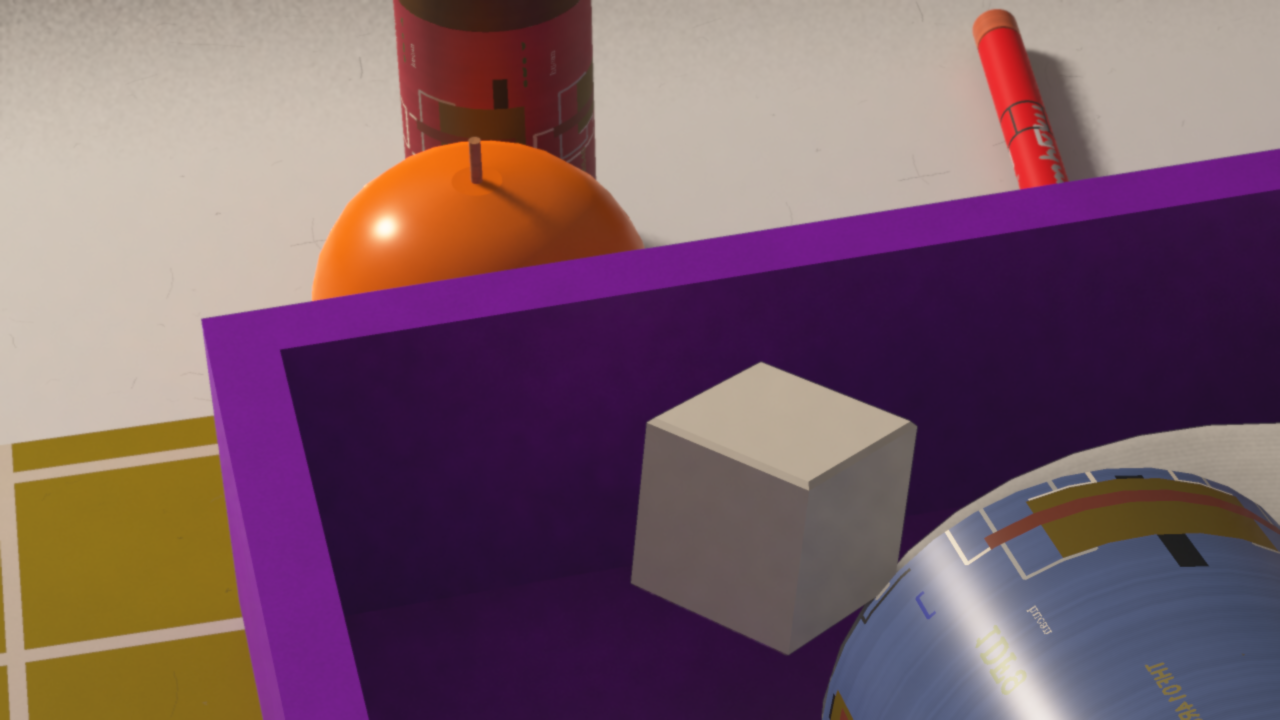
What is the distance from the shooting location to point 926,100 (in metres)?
0.756

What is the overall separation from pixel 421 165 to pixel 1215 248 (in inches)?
6.53

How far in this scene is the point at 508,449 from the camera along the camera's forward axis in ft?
1.930

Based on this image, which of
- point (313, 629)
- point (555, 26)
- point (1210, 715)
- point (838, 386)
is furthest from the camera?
point (555, 26)

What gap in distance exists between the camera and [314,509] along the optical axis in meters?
0.523

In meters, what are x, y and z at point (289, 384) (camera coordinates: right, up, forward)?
(-0.067, -0.005, 0.565)

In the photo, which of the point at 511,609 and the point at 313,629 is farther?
the point at 511,609

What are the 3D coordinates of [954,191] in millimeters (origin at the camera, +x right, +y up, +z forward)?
(78, 42, 725)

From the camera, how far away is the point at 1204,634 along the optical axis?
410mm

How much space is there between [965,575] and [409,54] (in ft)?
0.859

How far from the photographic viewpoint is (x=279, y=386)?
55.0 cm

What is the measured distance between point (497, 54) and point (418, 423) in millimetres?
104

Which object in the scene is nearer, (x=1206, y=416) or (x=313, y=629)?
(x=313, y=629)

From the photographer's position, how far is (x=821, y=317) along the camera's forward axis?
587mm

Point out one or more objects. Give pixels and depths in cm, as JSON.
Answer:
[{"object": "marker", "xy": [1017, 100], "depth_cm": 73.5}]

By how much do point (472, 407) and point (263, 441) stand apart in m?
0.055

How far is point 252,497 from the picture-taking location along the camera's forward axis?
526 mm

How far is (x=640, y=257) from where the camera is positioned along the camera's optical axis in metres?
0.580
